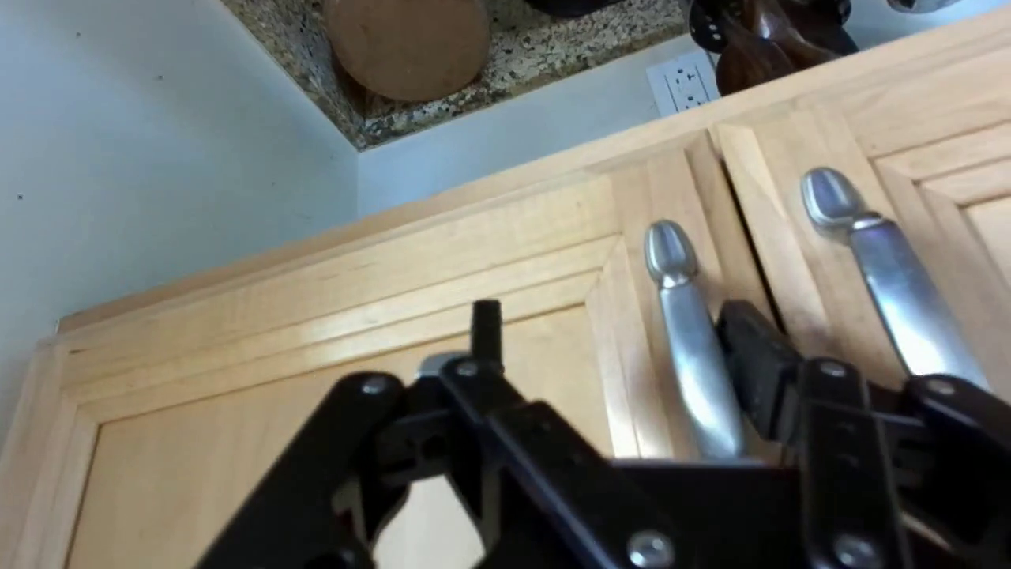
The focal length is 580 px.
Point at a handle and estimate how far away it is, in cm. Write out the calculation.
Location: (695, 356)
Edges: (670, 347), (715, 334)
Apparent span = √((715 - 670)² + (347 - 334)²) = 47 px
Physical span ≈ 1.3 cm
Distance = focal length × physical span / apparent span = 580 × 1.3 / 47 = 16.0 cm
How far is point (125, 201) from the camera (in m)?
0.42
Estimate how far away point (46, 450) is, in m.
0.27
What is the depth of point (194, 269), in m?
0.46
